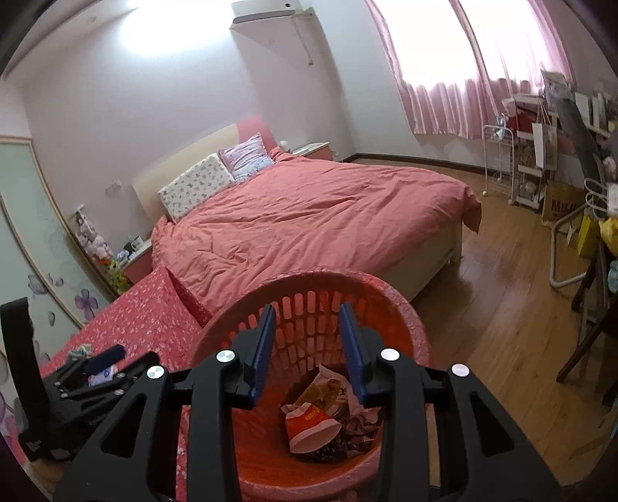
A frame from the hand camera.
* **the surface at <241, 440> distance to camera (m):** 0.22
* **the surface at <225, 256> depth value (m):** 0.96
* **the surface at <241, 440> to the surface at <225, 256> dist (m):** 0.82
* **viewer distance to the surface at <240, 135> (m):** 2.05
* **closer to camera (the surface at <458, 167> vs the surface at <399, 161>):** surface at <458, 167>
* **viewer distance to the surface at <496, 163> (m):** 1.46
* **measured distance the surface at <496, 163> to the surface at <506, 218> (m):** 0.69
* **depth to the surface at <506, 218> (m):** 1.15
